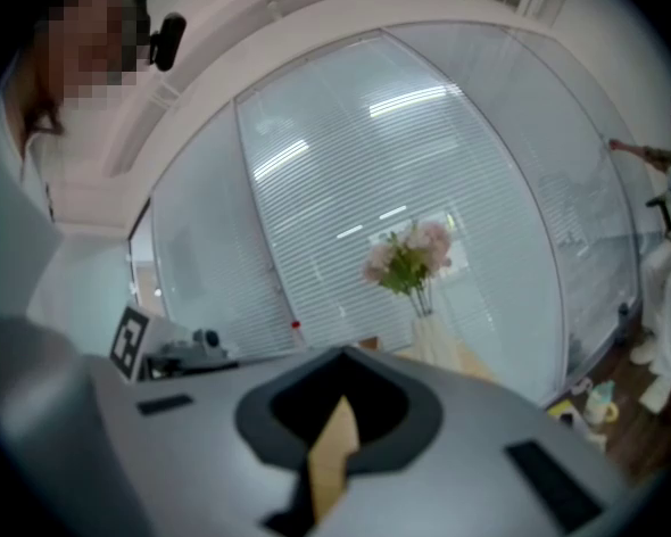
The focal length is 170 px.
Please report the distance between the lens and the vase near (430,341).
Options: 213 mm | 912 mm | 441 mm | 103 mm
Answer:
213 mm
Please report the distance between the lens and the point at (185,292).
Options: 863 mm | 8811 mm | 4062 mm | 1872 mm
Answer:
863 mm
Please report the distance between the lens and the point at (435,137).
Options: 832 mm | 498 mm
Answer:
498 mm
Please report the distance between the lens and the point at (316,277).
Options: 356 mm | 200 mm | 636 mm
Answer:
636 mm
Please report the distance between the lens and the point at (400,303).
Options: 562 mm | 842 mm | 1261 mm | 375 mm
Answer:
562 mm
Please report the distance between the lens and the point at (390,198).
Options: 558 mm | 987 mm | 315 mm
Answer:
558 mm
